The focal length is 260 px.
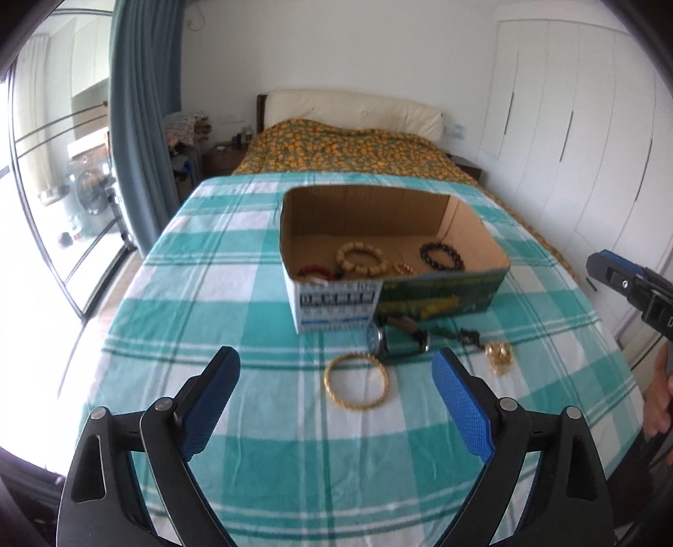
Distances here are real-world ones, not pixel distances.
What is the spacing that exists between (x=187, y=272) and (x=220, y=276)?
0.195 feet

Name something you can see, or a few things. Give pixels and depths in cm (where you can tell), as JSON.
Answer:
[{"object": "watch", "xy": [398, 339], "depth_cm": 29.5}, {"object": "cardboard box", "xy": [337, 307], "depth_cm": 27.0}, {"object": "checked worktop", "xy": [261, 425], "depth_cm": 20.7}, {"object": "gold bangle", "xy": [356, 381]}]

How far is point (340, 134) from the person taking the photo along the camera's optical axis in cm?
190.4

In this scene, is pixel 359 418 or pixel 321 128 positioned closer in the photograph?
pixel 359 418

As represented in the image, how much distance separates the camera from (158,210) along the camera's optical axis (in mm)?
1427

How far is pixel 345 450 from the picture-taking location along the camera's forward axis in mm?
196

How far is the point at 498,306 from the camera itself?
1.135ft

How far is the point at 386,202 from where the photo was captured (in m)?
0.411

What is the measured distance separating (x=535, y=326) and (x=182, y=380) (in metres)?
0.486

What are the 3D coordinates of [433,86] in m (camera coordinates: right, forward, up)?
(0.978, 1.912, 1.892)

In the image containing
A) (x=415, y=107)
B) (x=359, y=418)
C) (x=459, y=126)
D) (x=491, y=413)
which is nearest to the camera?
(x=491, y=413)

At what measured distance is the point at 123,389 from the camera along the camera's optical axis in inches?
7.90

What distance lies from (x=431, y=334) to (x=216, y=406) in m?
0.276

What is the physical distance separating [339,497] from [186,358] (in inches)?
8.38

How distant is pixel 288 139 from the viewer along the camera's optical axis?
70.14 inches

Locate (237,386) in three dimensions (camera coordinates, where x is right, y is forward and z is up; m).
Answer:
(-0.097, 0.234, -0.109)

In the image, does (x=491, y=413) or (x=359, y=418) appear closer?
(x=491, y=413)

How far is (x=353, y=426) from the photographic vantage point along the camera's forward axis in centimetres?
21.5
